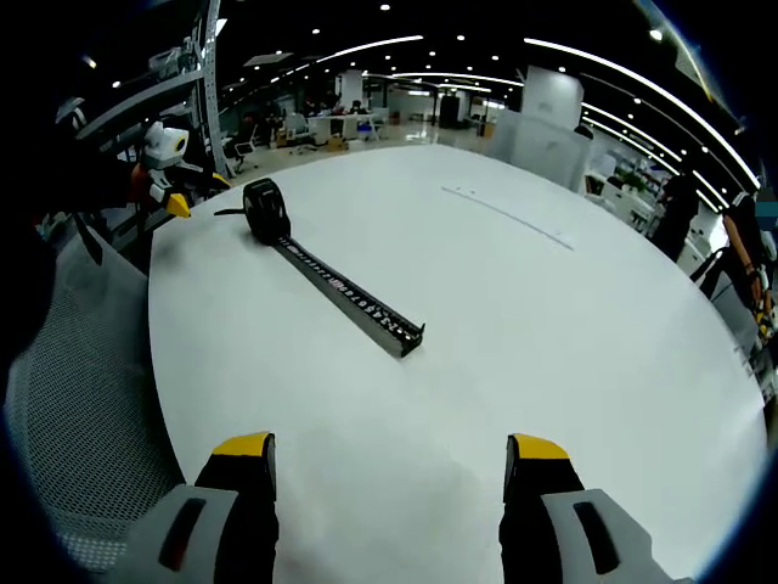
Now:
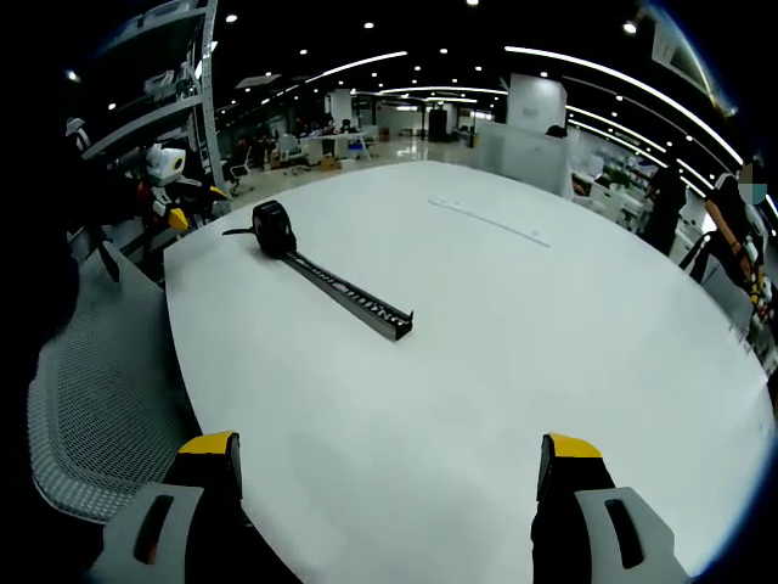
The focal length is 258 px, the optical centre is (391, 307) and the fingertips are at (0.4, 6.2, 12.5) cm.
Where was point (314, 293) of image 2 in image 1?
[307, 290]
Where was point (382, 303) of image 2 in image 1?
[387, 309]
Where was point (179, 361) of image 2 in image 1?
[157, 369]
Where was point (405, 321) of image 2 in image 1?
[413, 334]
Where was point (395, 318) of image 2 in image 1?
[402, 330]
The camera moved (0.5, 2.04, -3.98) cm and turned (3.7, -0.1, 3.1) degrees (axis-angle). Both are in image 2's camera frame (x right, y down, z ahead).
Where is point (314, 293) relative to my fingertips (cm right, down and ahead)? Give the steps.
Same point in image 1: (307, 290)
Lens distortion: small
Corrected for the turn = (307, 290) rotated by (-3.7, 0.1, -3.1) degrees = (307, 311)
Disparity in y = 311 - 293 = 18 px
Pixels from centre = 311 - 307 = 4 px
Depth = (focal length * move down - pixels from centre * move ahead) / disparity = (258 * 2.04 - 4 * (-3.98)) / 18 = (526.32 - (-15.92)) / 18 = 542.24 / 18 = 30.1 cm
Right of the camera: about -9.3 cm
Down from the camera: about -1.7 cm
Offset = (right, down, depth) - fingertips = (-9.3, -1.7, 30.1) - (0.4, 6.2, 12.5) = (-9.7, -7.9, 17.6) cm
Between the fingers? no
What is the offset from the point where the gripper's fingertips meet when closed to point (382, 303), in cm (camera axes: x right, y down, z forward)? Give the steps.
Same point in image 1: (387, 309)
Lens distortion: small
Corrected for the turn = (387, 309) rotated by (-3.7, 0.1, -3.1) degrees = (388, 326)
Disparity in y = 326 - 303 = 23 px
Pixels from centre = 326 - 307 = 19 px
Depth = (focal length * move down - pixels from centre * move ahead) / disparity = (258 * 2.04 - 19 * (-3.98)) / 23 = (526.32 - (-75.62)) / 23 = 601.94 / 23 = 26.2 cm
Right of the camera = (x - centre x) * depth / focal length = (382 - 391) * 26.2 / 258 = -0.9 cm
Down from the camera = (y - centre y) * depth / focal length = (303 - 307) * 26.2 / 258 = -0.4 cm
Offset = (right, down, depth) - fingertips = (-0.9, -0.4, 26.2) - (0.4, 6.2, 12.5) = (-1.3, -6.6, 13.7) cm
Between the fingers? no
